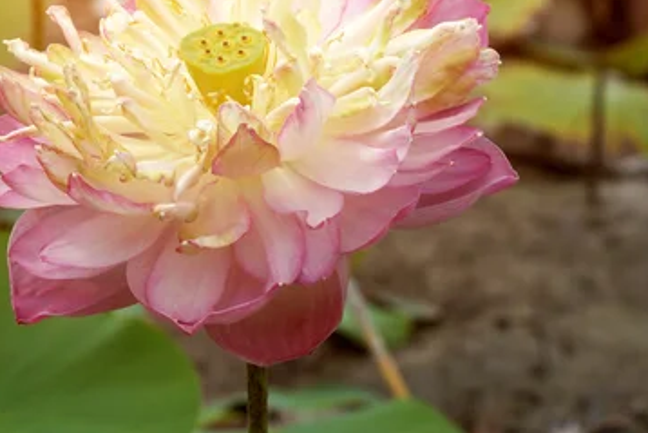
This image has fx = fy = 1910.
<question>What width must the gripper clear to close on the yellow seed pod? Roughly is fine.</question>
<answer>3 centimetres</answer>
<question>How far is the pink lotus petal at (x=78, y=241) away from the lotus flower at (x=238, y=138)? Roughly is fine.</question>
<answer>6 centimetres</answer>
